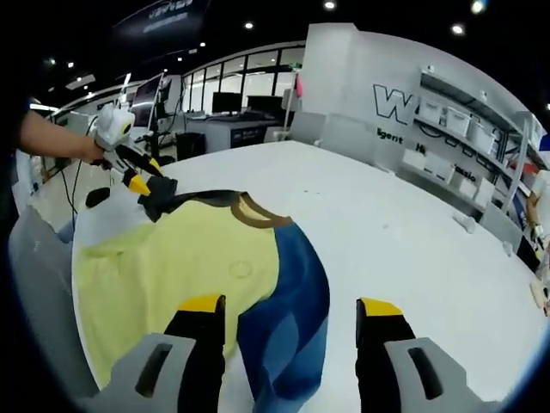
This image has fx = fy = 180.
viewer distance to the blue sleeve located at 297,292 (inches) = 8.4
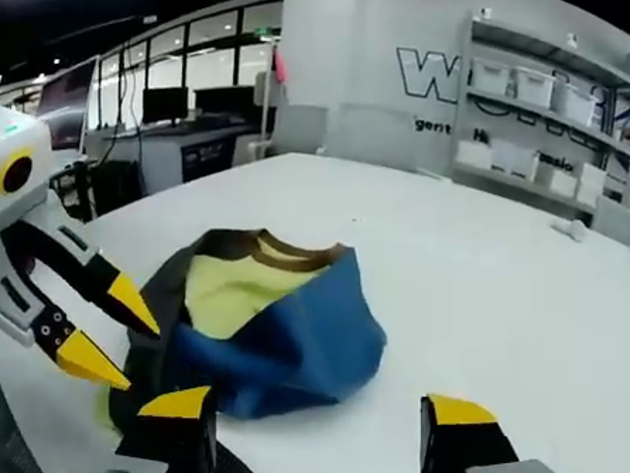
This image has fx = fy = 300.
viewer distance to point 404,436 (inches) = 7.3
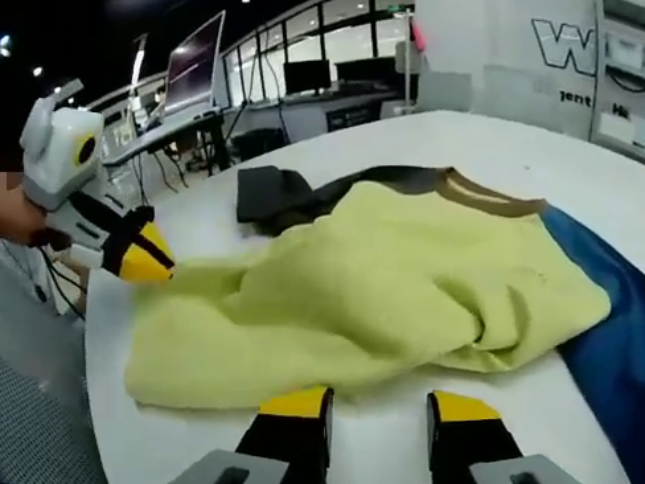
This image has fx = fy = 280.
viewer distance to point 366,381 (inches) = 4.7
